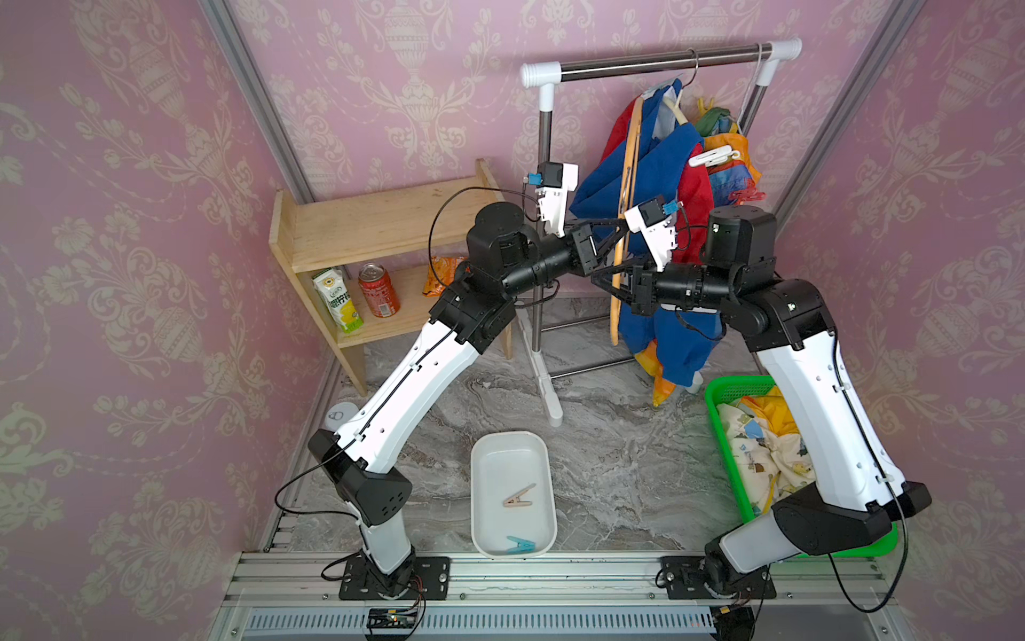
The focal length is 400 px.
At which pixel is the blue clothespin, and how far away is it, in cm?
(521, 546), 78.7 cm
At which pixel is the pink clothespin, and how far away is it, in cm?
(513, 500), 83.6 cm
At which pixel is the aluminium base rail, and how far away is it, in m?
(541, 597), 0.749 m
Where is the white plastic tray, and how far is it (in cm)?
(513, 492), 85.2 cm
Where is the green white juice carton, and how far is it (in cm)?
(331, 283), 77.2 cm
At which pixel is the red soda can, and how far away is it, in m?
(378, 288), 0.819 m
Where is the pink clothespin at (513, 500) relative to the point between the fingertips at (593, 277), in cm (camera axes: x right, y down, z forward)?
-12.6, 43.7, 23.7
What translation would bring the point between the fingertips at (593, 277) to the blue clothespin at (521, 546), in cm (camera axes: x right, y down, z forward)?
-10.9, 50.8, 18.8
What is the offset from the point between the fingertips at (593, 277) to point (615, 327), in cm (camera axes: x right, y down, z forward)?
4.0, 7.5, 3.0
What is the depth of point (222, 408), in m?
0.75
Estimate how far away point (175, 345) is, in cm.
64.0
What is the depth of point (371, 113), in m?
0.85
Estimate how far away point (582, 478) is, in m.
0.88
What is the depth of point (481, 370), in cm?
105.8
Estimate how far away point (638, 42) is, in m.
0.75
